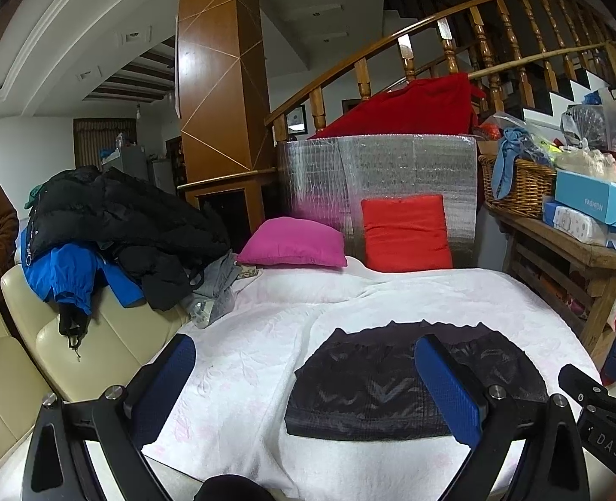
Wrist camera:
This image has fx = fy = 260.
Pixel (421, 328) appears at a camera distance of 609 millimeters.
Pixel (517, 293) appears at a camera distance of 722 millimeters.
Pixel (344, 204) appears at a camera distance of 1331 millimeters.
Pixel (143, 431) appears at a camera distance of 55 millimeters.
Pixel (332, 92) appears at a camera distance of 3854 millimeters.
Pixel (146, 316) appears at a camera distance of 687 millimeters.
